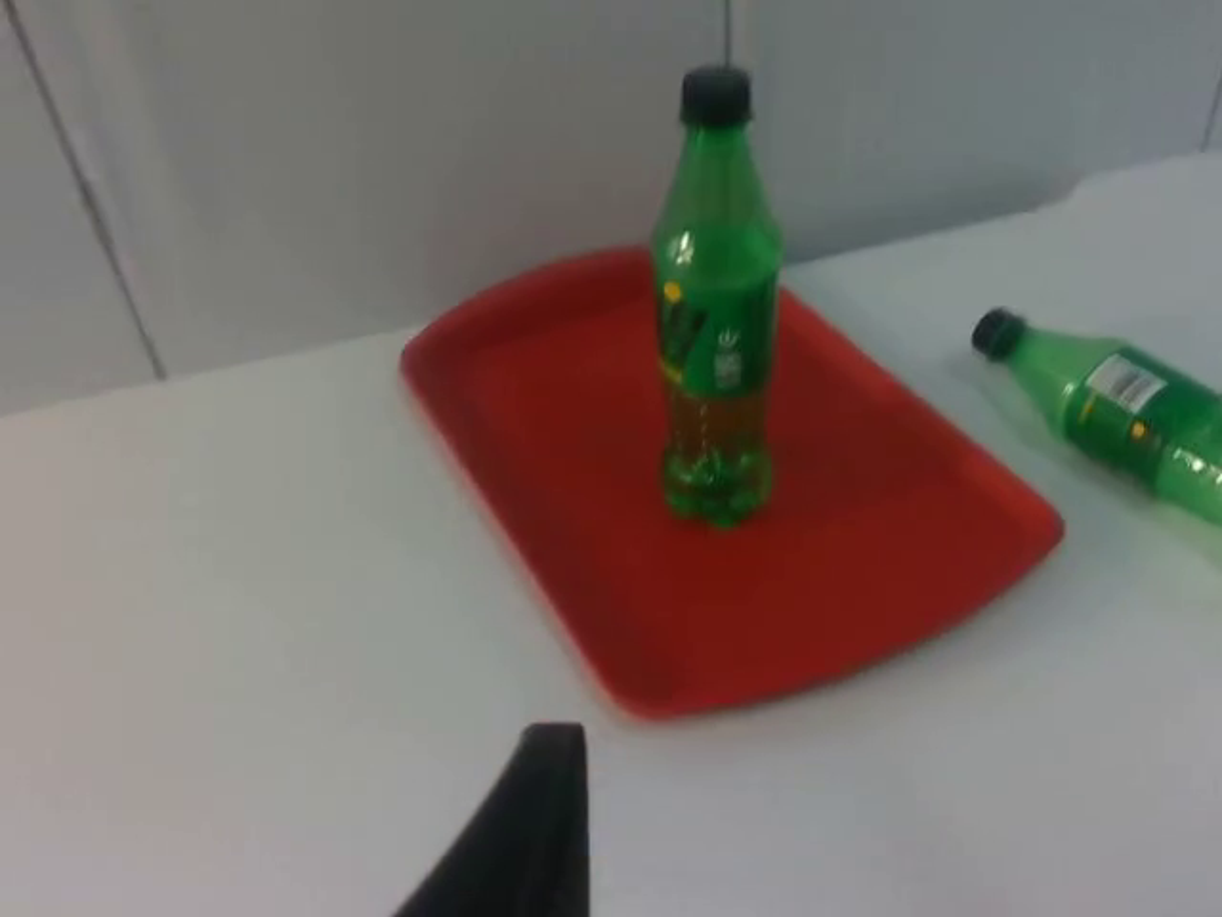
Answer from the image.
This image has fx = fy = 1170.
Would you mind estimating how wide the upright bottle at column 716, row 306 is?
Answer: 2.1 in
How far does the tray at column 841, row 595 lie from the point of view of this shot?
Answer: 22.9 in
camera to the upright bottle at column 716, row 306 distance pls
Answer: 20.5 in
